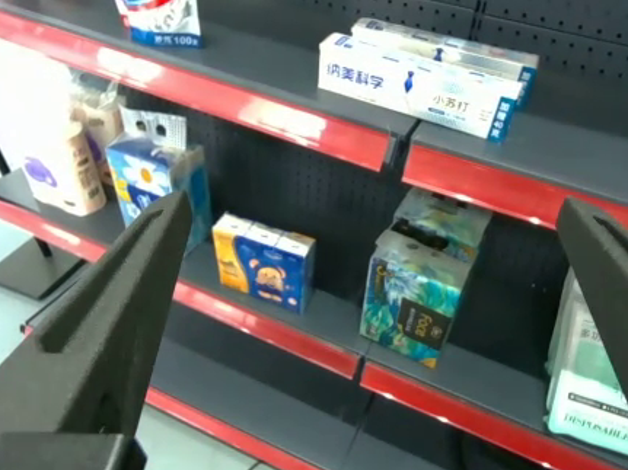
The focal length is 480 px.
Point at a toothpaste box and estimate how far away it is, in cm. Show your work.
Position in the image: (437, 92)
Edge pixels: (321, 60), (513, 113)
Span in pixels = sqrt((513 - 321)**2 + (113 - 60)**2) = 199 px
True span ~ 21.7 cm
Distance from the camera = focal length * true span / span in pixels = 480 * 21.7 / 199 = 52.3 cm
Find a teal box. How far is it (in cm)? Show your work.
Position in the image: (156, 170)
Edge pixels: (118, 198), (207, 185)
Span in pixels = sqrt((207 - 118)**2 + (198 - 185)**2) = 90 px
True span ~ 15.7 cm
Distance from the camera = focal length * true span / span in pixels = 480 * 15.7 / 90 = 83.7 cm
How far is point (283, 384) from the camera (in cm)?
110.7
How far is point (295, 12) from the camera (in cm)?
74.3
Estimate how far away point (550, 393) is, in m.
0.719
